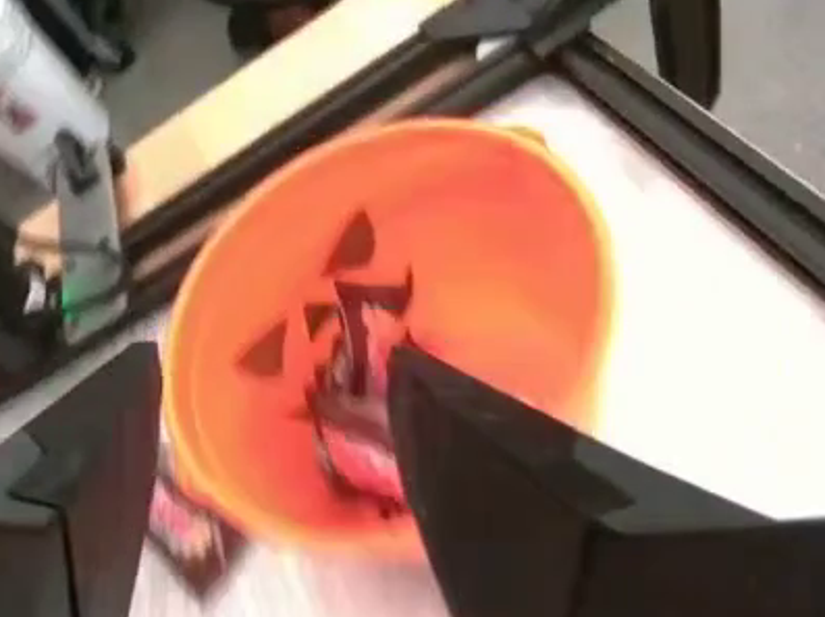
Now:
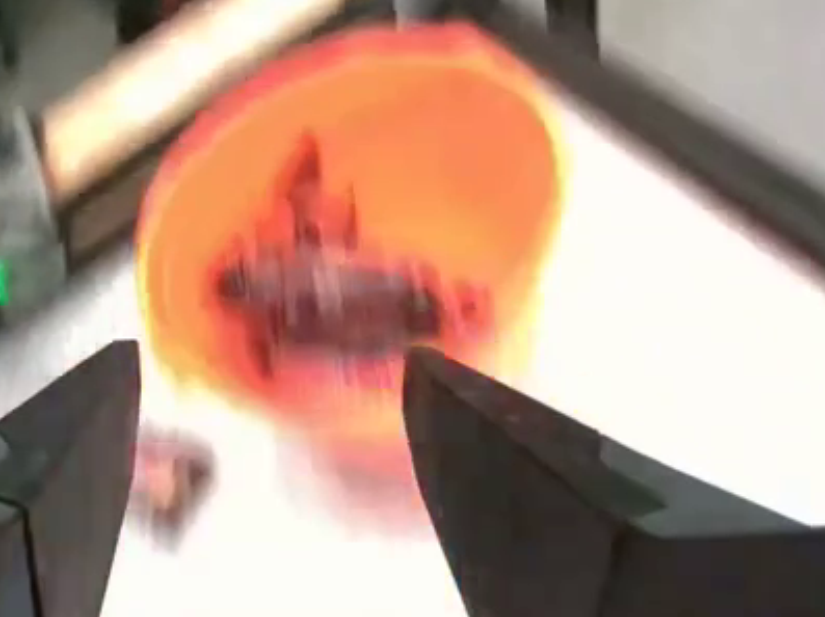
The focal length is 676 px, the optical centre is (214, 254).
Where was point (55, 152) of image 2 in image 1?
[130, 191]
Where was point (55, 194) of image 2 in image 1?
[125, 233]
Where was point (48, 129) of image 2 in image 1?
[128, 168]
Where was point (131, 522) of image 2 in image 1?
[161, 587]
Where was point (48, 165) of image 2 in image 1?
[123, 203]
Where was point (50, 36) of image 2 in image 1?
[165, 37]
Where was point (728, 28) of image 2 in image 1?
out of view
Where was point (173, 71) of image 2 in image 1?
[248, 111]
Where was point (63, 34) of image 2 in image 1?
[177, 35]
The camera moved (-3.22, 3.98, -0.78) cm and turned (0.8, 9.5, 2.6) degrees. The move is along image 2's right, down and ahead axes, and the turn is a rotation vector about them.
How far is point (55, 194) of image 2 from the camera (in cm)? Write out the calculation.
In image 1: (125, 233)
Lens distortion: small
Without the rotation = (125, 233) rotated by (-0.8, -9.5, -2.6) degrees = (7, 249)
Disparity in y = 249 - 194 = 55 px
Pixels from centre = 249 - 254 = -5 px
Depth = (focal length · move down - pixels from centre · move ahead) / disparity = (676 · 3.98 - (-5) · (-0.78)) / 55 = (2690.48 - 3.9) / 55 = 2686.58 / 55 = 48.8 cm
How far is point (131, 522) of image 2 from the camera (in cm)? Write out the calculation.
In image 1: (161, 587)
Lens distortion: small
Without the rotation = (161, 587) rotated by (-0.8, -9.5, -2.6) degrees = (61, 612)
Disparity in y = 612 - 522 = 90 px
Pixels from centre = 612 - 254 = 358 px
Depth = (focal length · move down - pixels from centre · move ahead) / disparity = (676 · 3.98 - 358 · (-0.78)) / 90 = (2690.48 - (-279.24)) / 90 = 2969.72 / 90 = 33.0 cm
